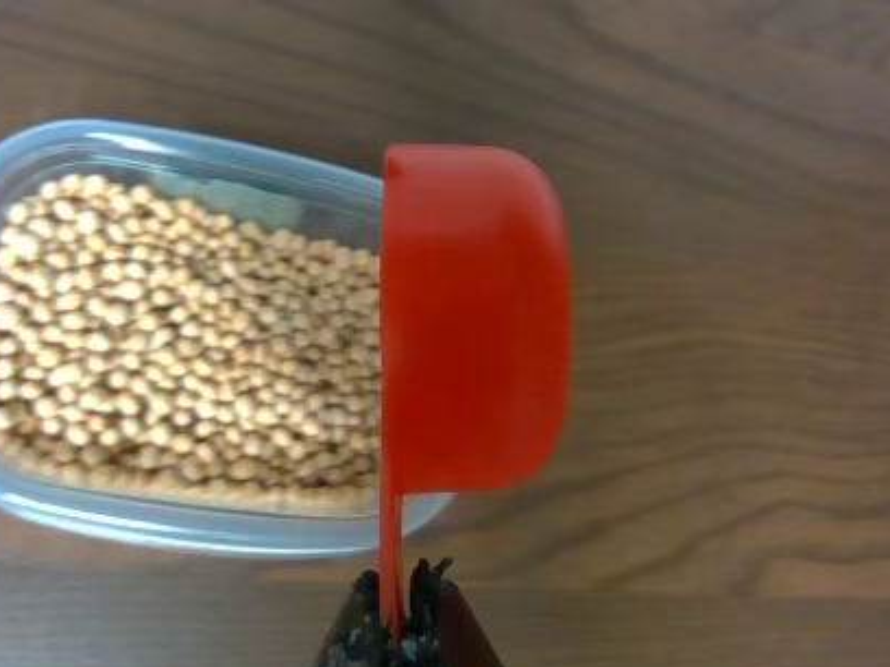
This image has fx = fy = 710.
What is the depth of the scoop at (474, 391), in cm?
11.2
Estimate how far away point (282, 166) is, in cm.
22.2
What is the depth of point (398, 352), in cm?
10.1
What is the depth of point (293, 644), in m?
0.272
